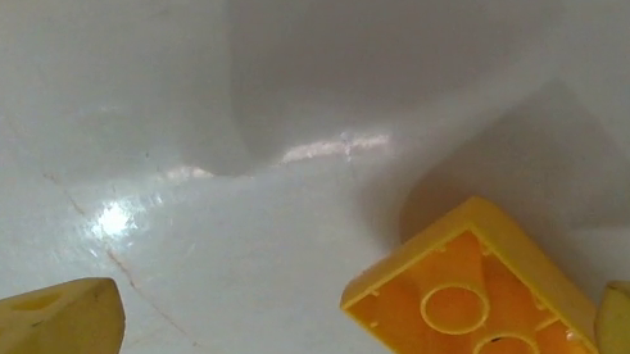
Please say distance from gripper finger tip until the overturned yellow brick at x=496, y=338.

0.026 metres

